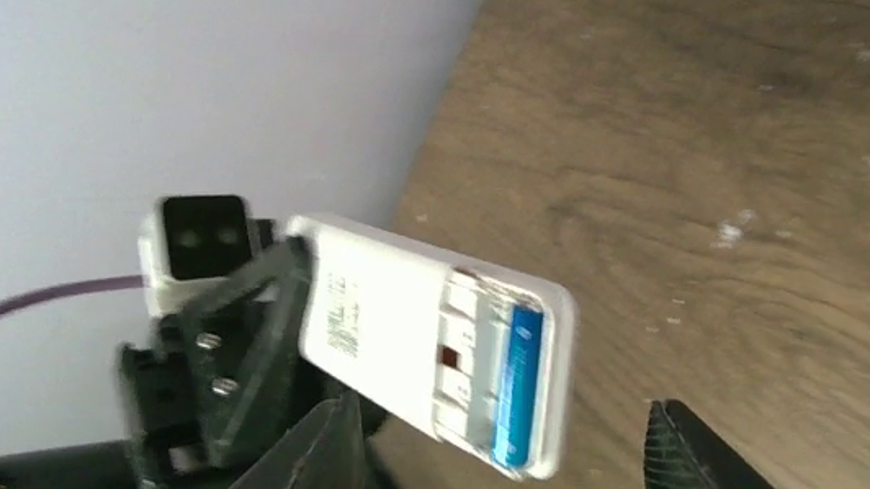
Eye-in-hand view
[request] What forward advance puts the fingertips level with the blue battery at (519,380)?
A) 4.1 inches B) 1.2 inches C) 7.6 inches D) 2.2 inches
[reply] D
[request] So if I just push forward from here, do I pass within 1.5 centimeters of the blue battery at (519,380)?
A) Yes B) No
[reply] B
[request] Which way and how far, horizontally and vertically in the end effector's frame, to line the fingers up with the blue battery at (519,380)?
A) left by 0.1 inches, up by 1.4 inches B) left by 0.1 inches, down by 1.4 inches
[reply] B
